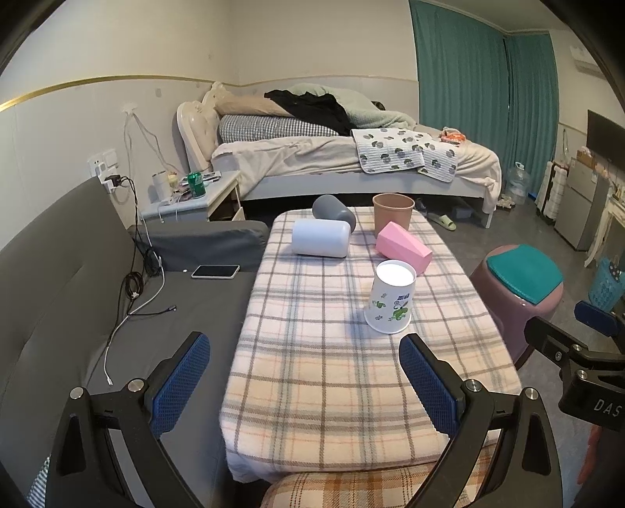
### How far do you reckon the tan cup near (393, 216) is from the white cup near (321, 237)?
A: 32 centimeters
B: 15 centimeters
B

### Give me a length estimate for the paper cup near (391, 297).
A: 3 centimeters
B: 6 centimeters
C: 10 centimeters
C

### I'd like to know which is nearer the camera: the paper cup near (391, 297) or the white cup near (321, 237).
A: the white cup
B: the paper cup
B

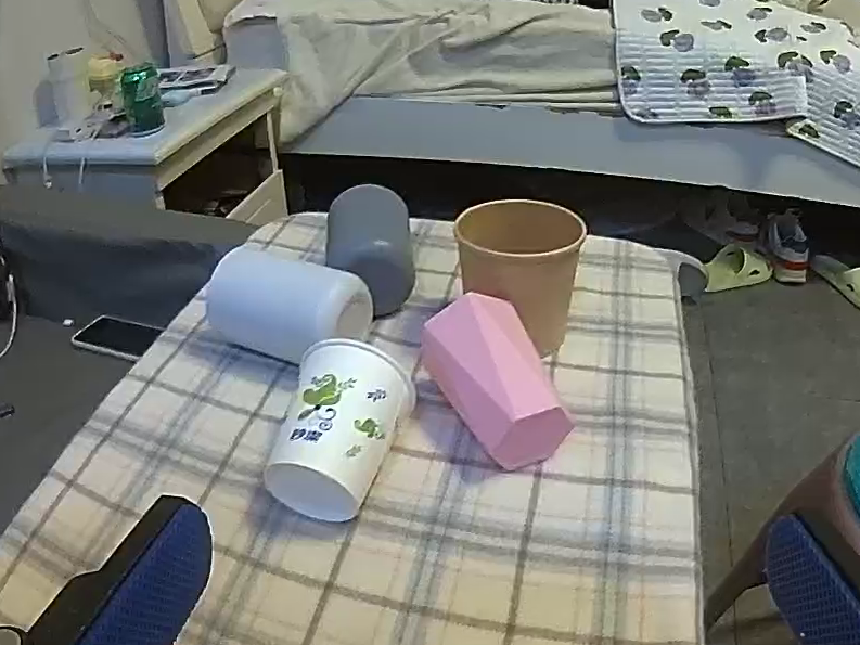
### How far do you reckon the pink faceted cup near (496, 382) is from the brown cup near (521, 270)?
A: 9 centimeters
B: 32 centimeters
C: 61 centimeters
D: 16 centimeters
A

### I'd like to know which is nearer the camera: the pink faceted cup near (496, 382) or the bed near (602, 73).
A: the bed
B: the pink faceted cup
B

